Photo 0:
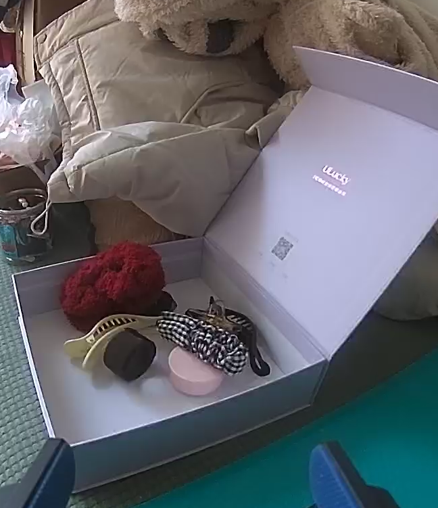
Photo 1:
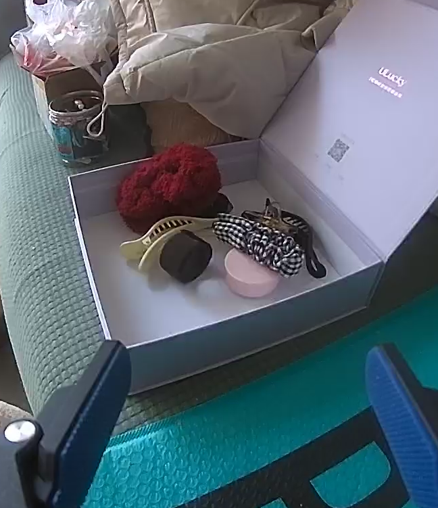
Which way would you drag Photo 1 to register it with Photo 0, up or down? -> down
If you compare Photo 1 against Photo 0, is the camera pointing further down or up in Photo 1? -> down
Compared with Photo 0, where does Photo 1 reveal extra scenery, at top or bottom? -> bottom
